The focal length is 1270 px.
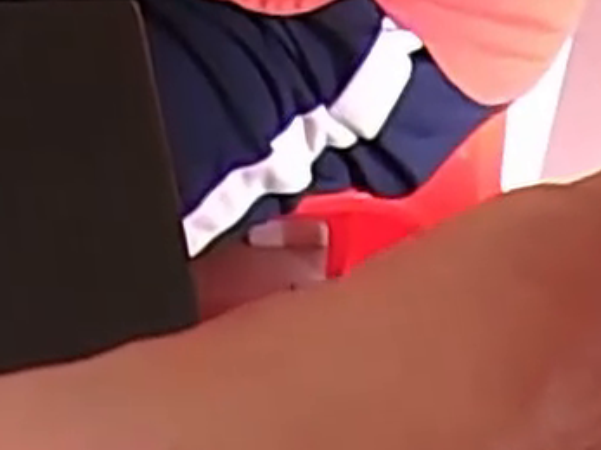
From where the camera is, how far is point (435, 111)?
2.518 feet

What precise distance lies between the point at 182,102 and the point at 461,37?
0.586 ft

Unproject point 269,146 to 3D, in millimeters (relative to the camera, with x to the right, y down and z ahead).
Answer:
(-18, -45, 728)

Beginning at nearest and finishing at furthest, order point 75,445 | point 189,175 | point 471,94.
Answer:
point 75,445, point 189,175, point 471,94

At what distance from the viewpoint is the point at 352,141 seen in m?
0.744

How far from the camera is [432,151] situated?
0.787m

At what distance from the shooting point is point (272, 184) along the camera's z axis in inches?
29.11

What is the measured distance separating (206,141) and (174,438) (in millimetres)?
580

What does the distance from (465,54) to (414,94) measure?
51mm

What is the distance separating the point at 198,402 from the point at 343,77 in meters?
0.585

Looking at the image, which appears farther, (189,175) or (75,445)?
(189,175)

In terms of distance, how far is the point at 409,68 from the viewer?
734 millimetres

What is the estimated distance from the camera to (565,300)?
191 millimetres

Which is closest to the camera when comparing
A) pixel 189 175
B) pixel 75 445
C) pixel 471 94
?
pixel 75 445

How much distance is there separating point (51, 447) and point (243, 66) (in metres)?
0.605

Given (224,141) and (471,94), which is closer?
(224,141)

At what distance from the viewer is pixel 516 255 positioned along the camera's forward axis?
184 millimetres

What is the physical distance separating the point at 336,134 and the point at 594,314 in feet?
1.784

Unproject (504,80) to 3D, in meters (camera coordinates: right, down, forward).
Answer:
(0.130, -0.092, 0.813)

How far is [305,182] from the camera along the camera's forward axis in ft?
2.460

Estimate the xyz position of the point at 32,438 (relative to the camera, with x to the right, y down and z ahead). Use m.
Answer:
(-0.028, 0.023, 0.133)

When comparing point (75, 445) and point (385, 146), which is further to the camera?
point (385, 146)

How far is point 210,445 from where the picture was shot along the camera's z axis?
0.137m
